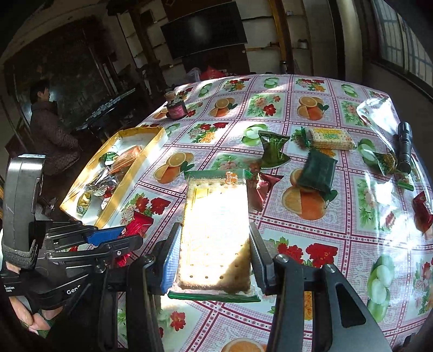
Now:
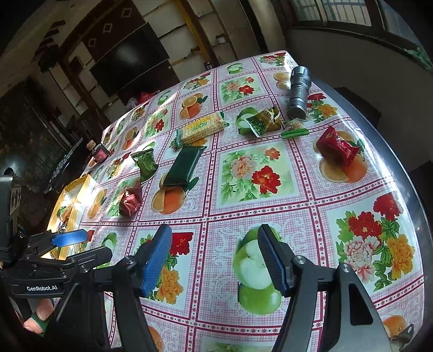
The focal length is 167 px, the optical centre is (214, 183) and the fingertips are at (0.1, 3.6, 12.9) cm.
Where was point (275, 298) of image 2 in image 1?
[383, 311]
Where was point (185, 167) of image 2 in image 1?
[325, 175]
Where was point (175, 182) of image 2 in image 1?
[315, 186]
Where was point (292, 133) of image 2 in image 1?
[404, 185]
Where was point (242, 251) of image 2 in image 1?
[374, 273]
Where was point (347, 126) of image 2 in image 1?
[428, 195]
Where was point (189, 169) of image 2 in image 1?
[330, 178]
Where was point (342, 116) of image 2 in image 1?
[426, 184]
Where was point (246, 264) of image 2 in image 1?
[374, 284]
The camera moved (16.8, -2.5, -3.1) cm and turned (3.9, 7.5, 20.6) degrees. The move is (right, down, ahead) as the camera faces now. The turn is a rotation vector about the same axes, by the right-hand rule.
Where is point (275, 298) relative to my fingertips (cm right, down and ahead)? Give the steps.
Same point in image 1: (383, 311)
Lens distortion: too large to triangulate
Depth by eye ≈ 11.0 cm
Right of the camera ≈ 5.2 cm
Down from the camera ≈ 9.8 cm
From the fingertips = (right, down, depth) − fingertips = (5.2, 9.8, 11.0) − (0.1, 3.6, 12.9) = (5.1, 6.2, -1.9) cm
Between the fingers? no
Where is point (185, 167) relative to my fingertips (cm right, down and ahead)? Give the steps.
Same point in image 1: (325, 175)
Lens distortion: too large to triangulate
Depth by eye ≈ 25.4 cm
Right of the camera = (x − centre x) × depth / focal length = (185 − 214) × 25.4 / 167 = -4.4 cm
Down from the camera = (y − centre y) × depth / focal length = (167 − 183) × 25.4 / 167 = -2.4 cm
From the fingertips = (right, down, depth) − fingertips = (-4.4, -2.4, 25.4) − (0.1, 3.6, 12.9) = (-4.5, -6.0, 12.5) cm
Between the fingers? no
